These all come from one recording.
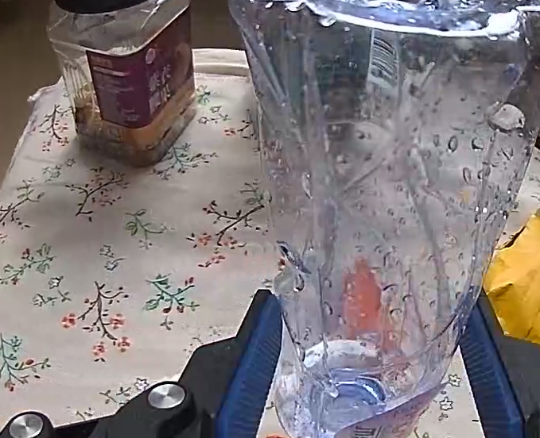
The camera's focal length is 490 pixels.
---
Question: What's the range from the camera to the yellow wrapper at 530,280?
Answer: 32 cm

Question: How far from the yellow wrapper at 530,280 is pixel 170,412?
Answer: 32 cm

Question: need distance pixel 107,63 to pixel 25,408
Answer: 24 cm

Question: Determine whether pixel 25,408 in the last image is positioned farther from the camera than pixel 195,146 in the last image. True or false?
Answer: False

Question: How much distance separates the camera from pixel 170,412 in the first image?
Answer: 8 cm

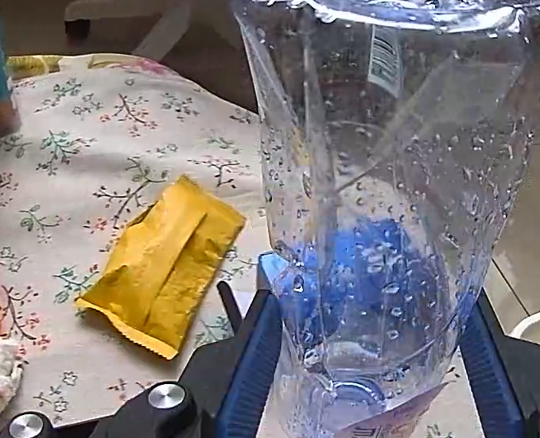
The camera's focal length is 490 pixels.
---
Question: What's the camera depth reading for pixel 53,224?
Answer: 35 cm

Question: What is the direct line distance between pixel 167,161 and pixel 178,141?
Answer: 4 cm

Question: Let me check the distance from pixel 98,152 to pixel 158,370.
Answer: 19 cm

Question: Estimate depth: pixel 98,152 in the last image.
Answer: 38 cm

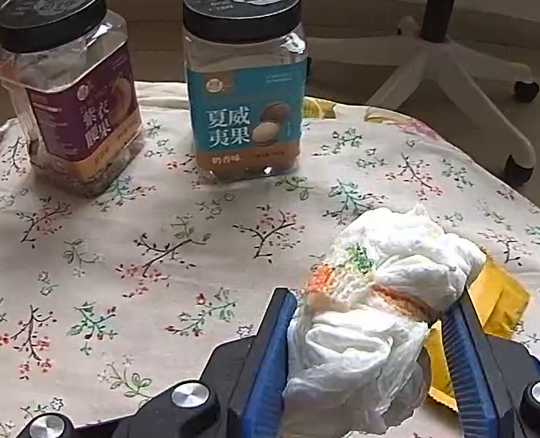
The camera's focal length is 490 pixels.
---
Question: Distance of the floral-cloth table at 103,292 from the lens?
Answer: 36 cm

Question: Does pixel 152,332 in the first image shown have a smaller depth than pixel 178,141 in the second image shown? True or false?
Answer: True

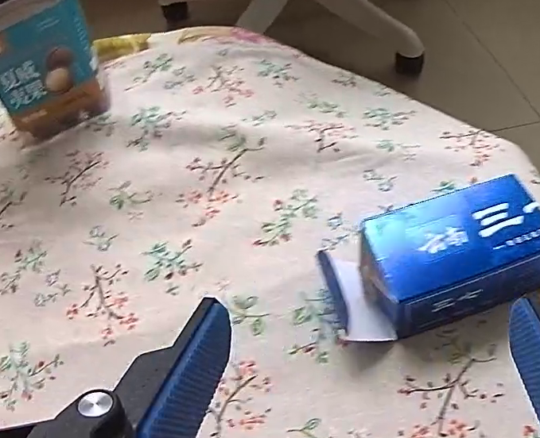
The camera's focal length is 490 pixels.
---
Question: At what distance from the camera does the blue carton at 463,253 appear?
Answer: 25 cm

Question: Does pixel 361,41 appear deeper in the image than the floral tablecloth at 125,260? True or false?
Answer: True

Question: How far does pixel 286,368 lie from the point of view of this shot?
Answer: 27 cm

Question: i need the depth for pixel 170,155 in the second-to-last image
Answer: 45 cm

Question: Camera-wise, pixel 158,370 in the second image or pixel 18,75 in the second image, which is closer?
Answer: Pixel 158,370 in the second image

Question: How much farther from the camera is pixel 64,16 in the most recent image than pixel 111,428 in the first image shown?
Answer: 26 cm

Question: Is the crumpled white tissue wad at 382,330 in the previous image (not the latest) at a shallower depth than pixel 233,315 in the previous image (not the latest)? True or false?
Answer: True

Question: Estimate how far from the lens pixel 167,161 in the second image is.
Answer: 39 cm

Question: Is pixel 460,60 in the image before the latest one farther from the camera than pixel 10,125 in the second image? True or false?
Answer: True

